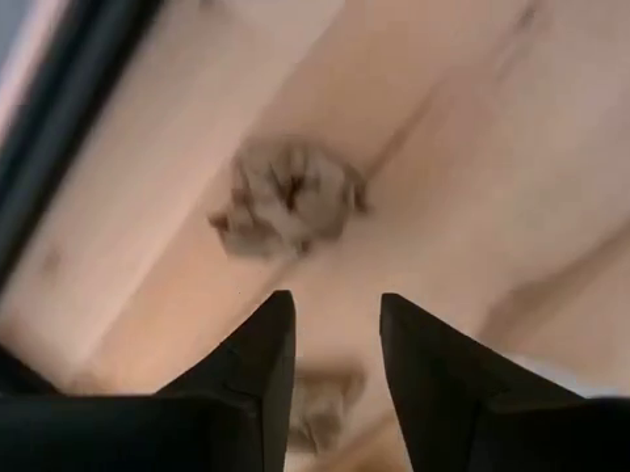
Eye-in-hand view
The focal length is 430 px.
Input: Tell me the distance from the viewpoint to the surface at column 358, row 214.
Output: 6.7 in
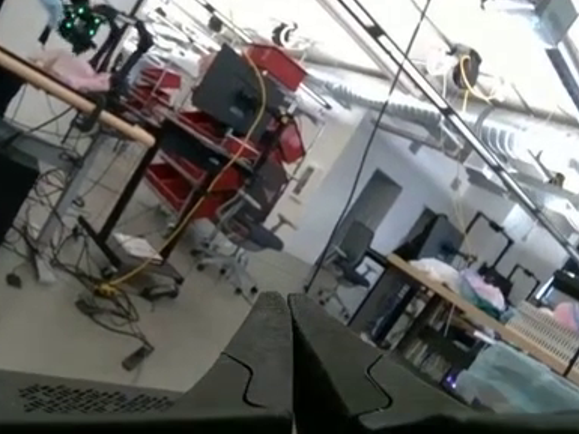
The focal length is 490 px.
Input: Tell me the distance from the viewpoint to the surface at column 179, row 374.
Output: 90.4 in
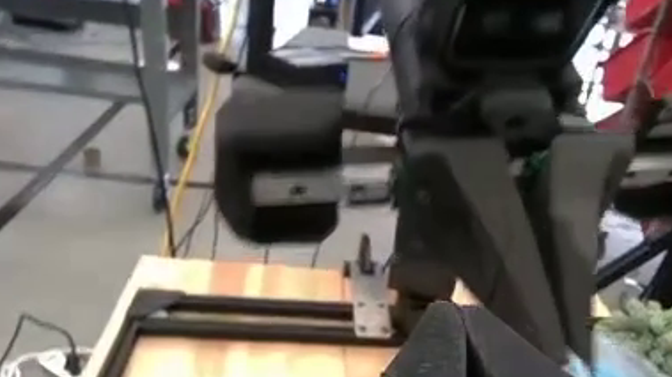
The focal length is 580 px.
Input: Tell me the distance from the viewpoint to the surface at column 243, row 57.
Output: 43.5 in
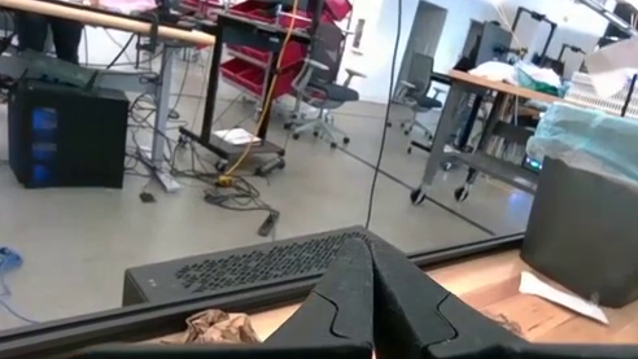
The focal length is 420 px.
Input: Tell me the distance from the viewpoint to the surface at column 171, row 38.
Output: 81.2 in
